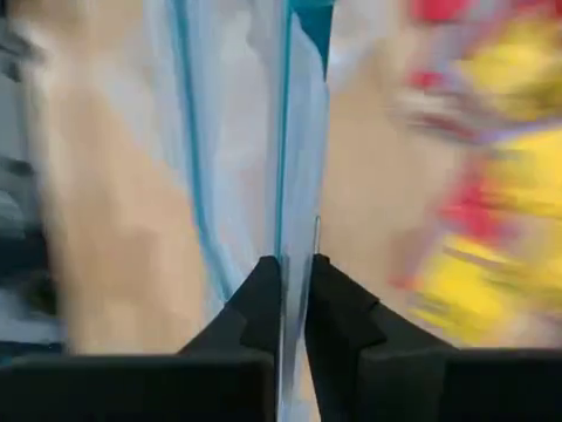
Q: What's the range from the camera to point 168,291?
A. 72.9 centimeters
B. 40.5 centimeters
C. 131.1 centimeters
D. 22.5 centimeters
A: B
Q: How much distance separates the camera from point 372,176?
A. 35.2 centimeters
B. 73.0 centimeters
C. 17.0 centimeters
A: A
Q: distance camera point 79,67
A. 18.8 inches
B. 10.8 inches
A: A
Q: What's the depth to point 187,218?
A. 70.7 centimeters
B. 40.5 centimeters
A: B
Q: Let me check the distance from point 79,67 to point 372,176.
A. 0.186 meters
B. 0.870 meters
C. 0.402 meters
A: C
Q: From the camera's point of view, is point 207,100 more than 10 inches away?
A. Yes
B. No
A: A
